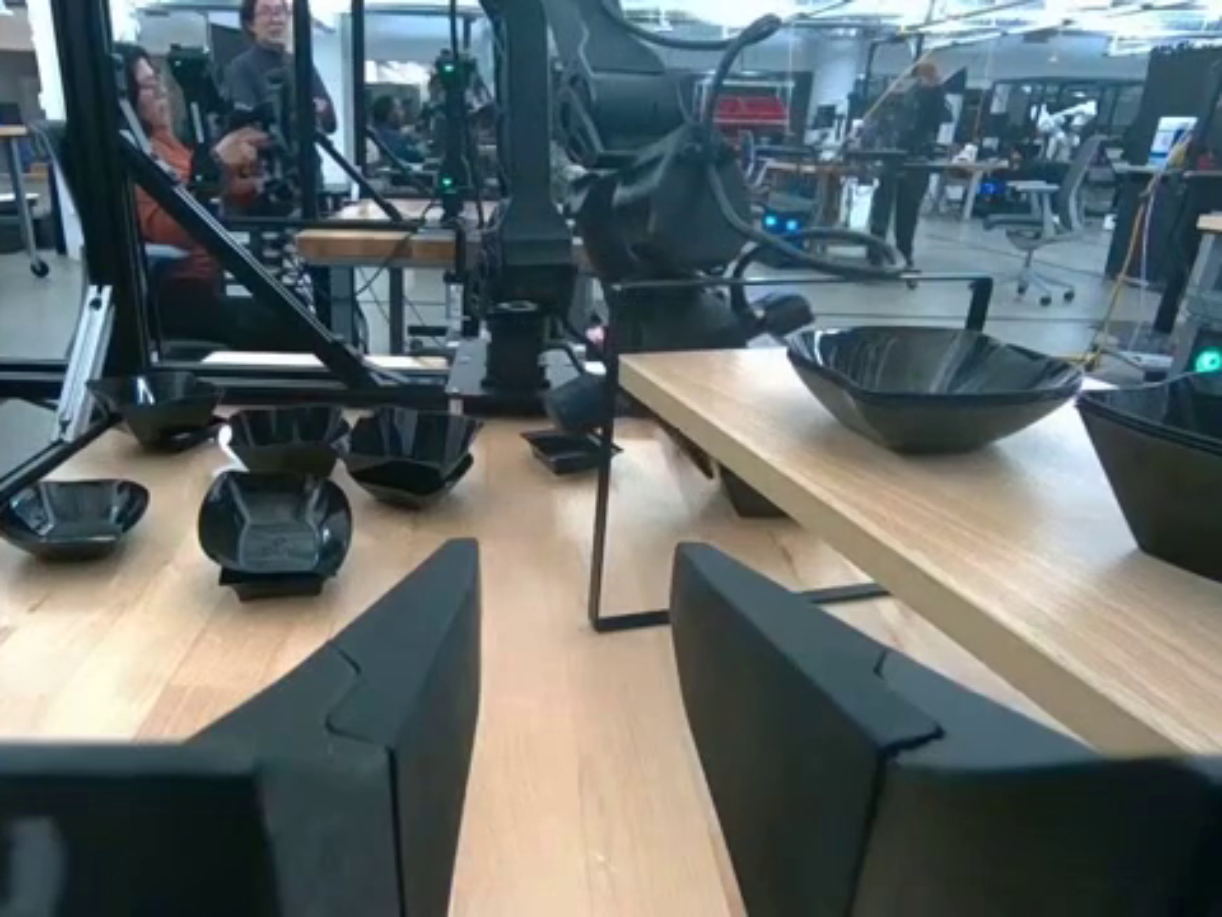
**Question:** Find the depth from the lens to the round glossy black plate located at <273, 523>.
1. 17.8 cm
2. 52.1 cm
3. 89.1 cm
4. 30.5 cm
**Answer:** 2

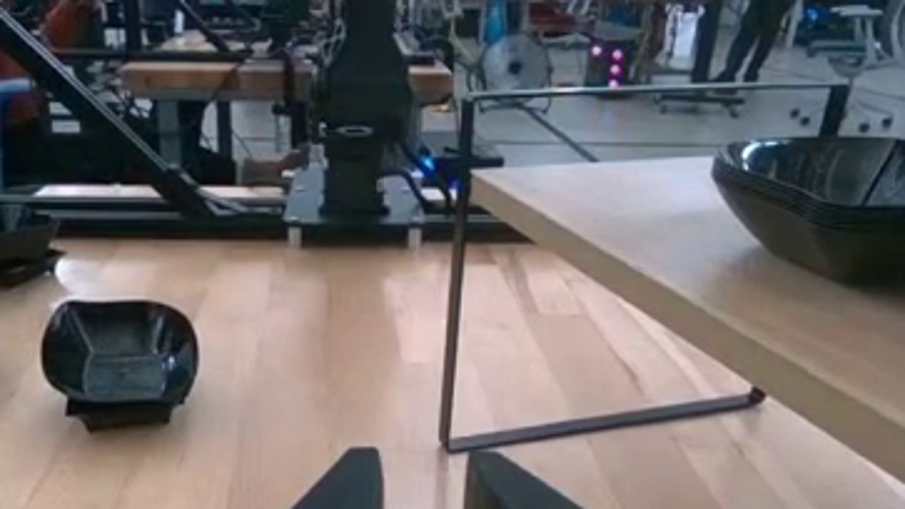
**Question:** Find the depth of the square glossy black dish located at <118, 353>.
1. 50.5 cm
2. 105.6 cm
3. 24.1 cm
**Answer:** 1

